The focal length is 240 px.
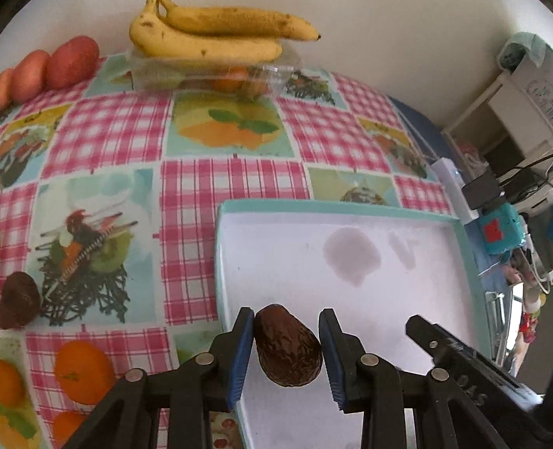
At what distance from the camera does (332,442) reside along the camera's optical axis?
0.117 meters

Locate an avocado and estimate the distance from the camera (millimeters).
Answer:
(288, 354), 92 millimeters

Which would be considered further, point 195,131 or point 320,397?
point 195,131

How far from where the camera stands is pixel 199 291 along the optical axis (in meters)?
0.146

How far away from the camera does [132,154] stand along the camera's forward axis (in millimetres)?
167

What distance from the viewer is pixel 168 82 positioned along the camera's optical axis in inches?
7.83

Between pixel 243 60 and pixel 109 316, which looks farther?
pixel 243 60

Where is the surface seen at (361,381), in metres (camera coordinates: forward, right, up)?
(0.061, 0.027, -0.050)

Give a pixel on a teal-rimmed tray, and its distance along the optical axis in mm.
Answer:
[358,207], 186 mm

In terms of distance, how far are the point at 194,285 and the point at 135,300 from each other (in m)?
0.042

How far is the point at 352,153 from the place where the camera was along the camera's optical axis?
0.251 m

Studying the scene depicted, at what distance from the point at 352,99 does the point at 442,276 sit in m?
0.299

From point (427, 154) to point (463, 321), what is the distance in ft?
0.954

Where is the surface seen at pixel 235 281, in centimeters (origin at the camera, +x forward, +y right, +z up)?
(15.3, -2.7, -3.7)

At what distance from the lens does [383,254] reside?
0.207 m

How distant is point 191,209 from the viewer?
0.168 metres

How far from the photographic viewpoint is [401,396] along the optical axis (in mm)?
48

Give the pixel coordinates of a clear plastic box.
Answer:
[218, 75]

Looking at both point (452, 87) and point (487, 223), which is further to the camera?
point (452, 87)

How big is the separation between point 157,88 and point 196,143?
10.3 centimetres
